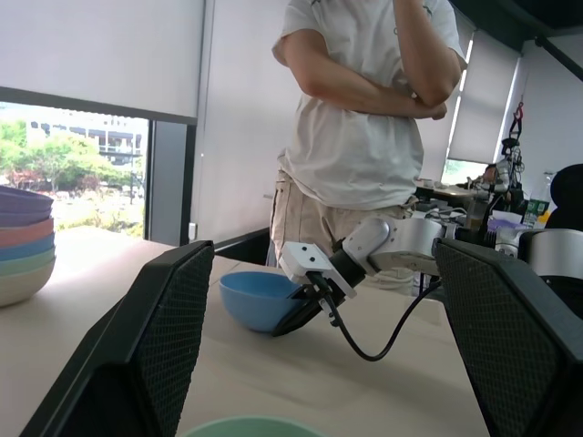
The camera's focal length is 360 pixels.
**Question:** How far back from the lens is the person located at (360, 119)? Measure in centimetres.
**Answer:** 84 cm

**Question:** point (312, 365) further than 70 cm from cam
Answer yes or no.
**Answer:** no

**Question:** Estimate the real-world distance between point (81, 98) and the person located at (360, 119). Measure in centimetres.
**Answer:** 67 cm

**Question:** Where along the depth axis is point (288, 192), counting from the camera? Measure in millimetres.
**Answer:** 927 mm

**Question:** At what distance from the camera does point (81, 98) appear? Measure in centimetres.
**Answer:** 87 cm

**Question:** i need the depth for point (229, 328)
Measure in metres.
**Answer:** 0.46 m

